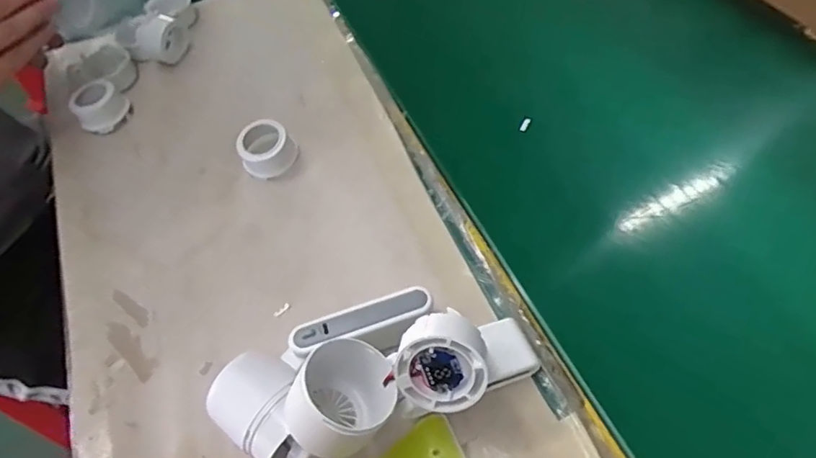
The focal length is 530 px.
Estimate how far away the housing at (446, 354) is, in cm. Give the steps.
Opposite edges: (448, 308), (448, 413)
Physical span ≈ 6.4 cm
Span in pixels = 413 - 308 = 105 px
Depth = focal length · physical span / span in pixels = 530 · 6.4 / 105 = 32.3 cm
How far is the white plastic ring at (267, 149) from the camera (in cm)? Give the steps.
Opposite edges: (248, 125), (283, 174)
Physical span ≈ 5.8 cm
Span in pixels = √((283 - 248)² + (174 - 125)²) = 60 px
Depth = focal length · physical span / span in pixels = 530 · 5.8 / 60 = 51.2 cm
